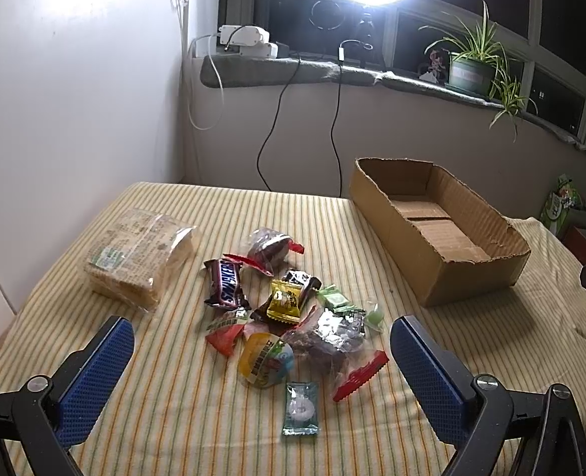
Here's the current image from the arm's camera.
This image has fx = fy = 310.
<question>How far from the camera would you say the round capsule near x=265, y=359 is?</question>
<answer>It's roughly 21.3 centimetres from the lens.</answer>
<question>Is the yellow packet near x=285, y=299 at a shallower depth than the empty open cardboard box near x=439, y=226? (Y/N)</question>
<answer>Y</answer>
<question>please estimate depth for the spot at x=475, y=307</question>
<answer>30.4 centimetres, roughly.</answer>
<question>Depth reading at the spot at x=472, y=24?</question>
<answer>Around 105.6 centimetres.</answer>
